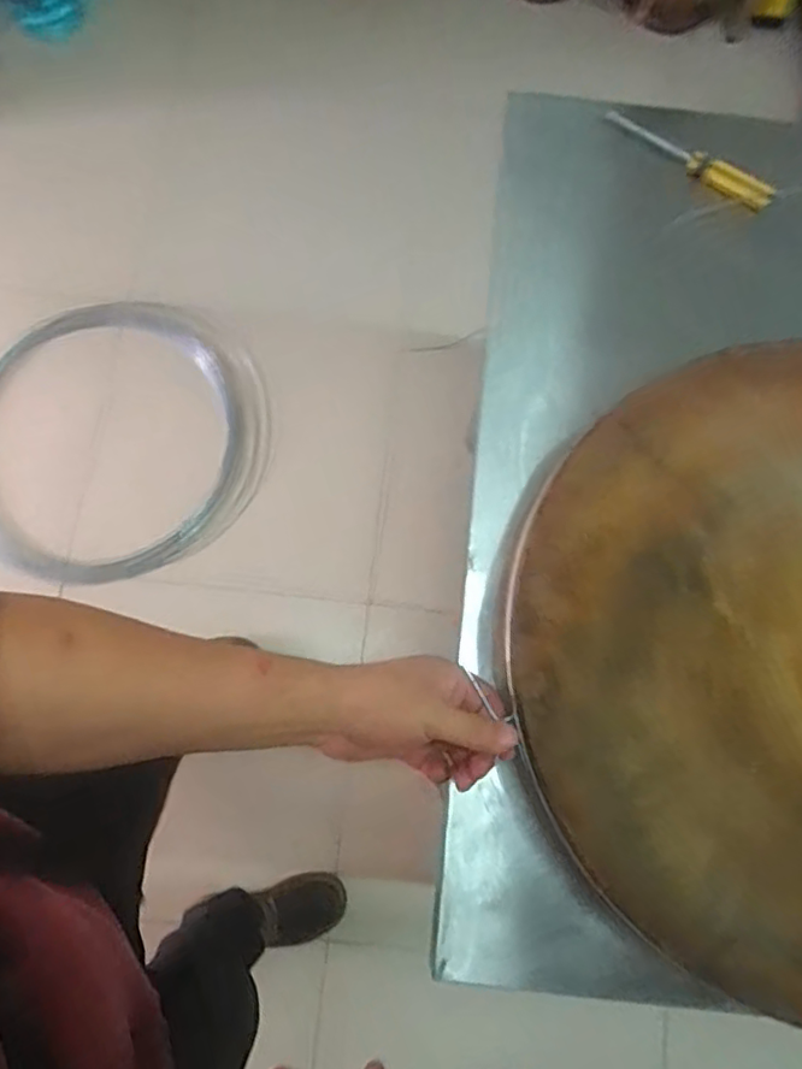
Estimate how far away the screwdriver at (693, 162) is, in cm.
65.5
